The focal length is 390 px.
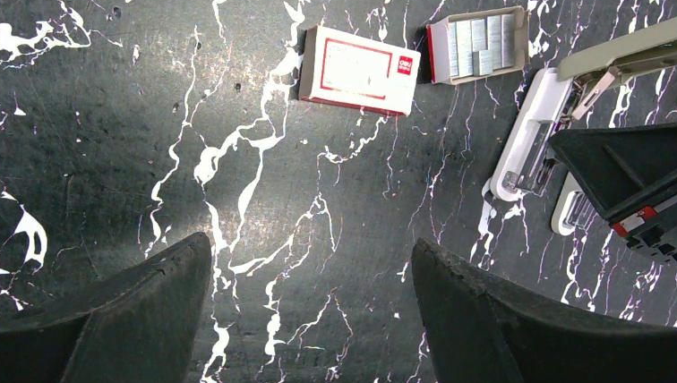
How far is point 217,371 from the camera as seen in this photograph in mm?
232

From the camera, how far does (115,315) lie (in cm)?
7.5

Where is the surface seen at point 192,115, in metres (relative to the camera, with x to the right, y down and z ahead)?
(-0.076, -0.039, 0.196)

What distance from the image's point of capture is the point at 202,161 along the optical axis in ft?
0.67

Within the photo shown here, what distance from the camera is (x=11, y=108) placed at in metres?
0.16

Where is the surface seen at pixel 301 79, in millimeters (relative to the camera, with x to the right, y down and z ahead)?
(-21, -63, 217)

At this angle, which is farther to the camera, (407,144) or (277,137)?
(407,144)

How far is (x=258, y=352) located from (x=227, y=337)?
2.5 centimetres

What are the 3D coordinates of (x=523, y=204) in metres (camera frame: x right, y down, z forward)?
(0.155, 0.011, 0.332)

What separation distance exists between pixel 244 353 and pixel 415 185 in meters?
0.16

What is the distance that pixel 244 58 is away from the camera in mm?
203

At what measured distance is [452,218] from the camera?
11.70 inches

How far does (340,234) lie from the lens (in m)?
0.25

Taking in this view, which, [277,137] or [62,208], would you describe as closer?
[62,208]

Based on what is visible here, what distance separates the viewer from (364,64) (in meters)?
0.22

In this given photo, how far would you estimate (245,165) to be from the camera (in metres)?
0.21

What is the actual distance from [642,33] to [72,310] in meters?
0.32

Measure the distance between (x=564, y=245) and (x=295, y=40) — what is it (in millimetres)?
314

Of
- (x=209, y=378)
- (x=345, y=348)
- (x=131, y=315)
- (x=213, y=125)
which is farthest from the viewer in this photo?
(x=345, y=348)

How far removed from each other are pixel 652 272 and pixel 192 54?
1.772 feet

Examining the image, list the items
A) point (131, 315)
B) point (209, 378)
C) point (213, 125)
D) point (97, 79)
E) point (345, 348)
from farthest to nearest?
point (345, 348)
point (209, 378)
point (213, 125)
point (97, 79)
point (131, 315)

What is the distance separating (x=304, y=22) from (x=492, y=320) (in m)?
0.18
